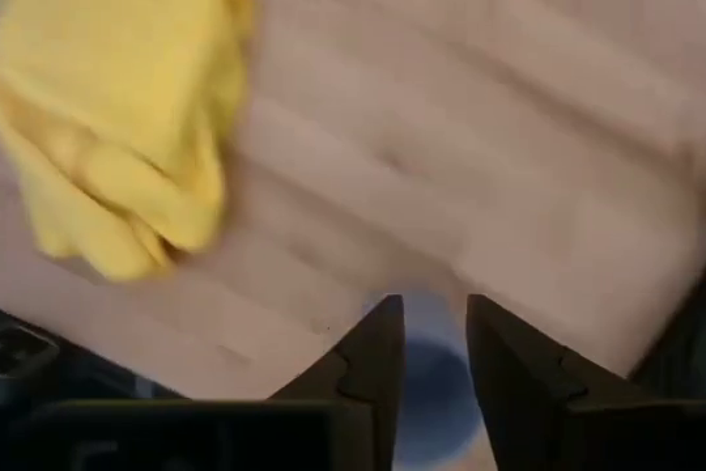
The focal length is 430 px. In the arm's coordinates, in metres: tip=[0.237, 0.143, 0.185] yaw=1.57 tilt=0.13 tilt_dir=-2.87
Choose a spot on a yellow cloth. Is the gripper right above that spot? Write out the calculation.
Yellow cloth: at (114, 72)
Going straight down, the gripper lands at: (426, 199)
Offset right in the picture ≈ -0.190 m
Offset up in the picture ≈ 0.081 m
Picture right, in the arm's axes = (cos(yaw), sin(yaw)) = (cos(1.57), sin(1.57)) = (0.001, 1.000)
Picture up, in the arm's axes = (-sin(yaw), cos(yaw)) = (-1.000, 0.001)
Move = offset right · picture right + offset up · picture up = -0.190 · (0.001, 1.000) + 0.081 · (-1.000, 0.001) = (-0.081, -0.190) m
Goal = tip + move = (0.237, 0.143) + (-0.081, -0.190) = (0.156, -0.047) m
Length of the move = √((-0.081)² + (-0.190)²) = 0.207 m
Lined up (within 0.02 m)? 0.207 ≥ 0.02, so no
